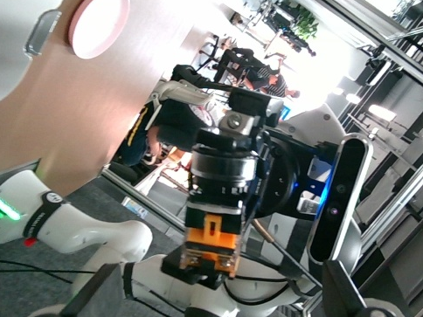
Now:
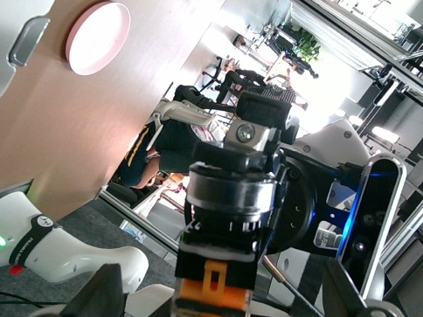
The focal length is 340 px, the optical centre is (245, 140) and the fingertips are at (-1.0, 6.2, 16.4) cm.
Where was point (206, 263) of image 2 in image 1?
[206, 216]
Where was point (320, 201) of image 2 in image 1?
[302, 174]
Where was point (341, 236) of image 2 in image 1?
[319, 203]
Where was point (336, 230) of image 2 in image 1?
[317, 199]
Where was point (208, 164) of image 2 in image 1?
[206, 146]
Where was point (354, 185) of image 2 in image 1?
[330, 160]
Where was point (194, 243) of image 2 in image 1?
[197, 202]
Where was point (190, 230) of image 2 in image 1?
[194, 193]
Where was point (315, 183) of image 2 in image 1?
[298, 159]
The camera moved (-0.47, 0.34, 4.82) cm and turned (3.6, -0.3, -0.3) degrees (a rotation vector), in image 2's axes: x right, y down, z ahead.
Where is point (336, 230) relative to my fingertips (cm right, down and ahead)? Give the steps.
In image 1: (317, 199)
Lens distortion: small
With the camera's turn undone = (317, 199) rotated by (-3.6, 0.3, 0.3) degrees = (319, 222)
Parallax in x = 319 - 336 = -17 px
Pixels from centre = 319 - 245 = 74 px
Depth = (focal length · move right - pixels from centre · move ahead) / parallax = (340 · (-0.47) - 74 · 4.82) / (-17) = (-159.8 - 356.68) / (-17) = -516.48 / (-17) = 30.4 cm
Right of the camera = (x - centre x) · depth / focal length = (336 - 245) · 30.4 / 340 = 8.1 cm
Down from the camera = (y - centre y) · depth / focal length = (230 - 140) · 30.4 / 340 = 8.0 cm
Offset = (right, down, depth) - fingertips = (8.1, 8.0, 30.4) - (-1.0, 6.2, 16.4) = (9.1, 1.8, 14.0) cm
Between the fingers? no
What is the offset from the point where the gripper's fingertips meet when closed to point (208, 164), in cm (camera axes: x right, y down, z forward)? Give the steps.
In image 1: (206, 146)
Lens distortion: small
With the camera's turn undone = (206, 146) rotated by (-3.6, 0.3, 0.3) degrees = (208, 167)
Parallax in y = 167 - 164 = 3 px, too small to triangulate
Depth ≈ 18.3 cm
Right of the camera = (x - centre x) · depth / focal length = (208 - 245) · 18.3 / 340 = -2.0 cm
Down from the camera = (y - centre y) · depth / focal length = (164 - 140) · 18.3 / 340 = 1.3 cm
Offset = (right, down, depth) - fingertips = (-2.0, 1.3, 18.3) - (-1.0, 6.2, 16.4) = (-1.0, -4.9, 1.9) cm
Between the fingers? no
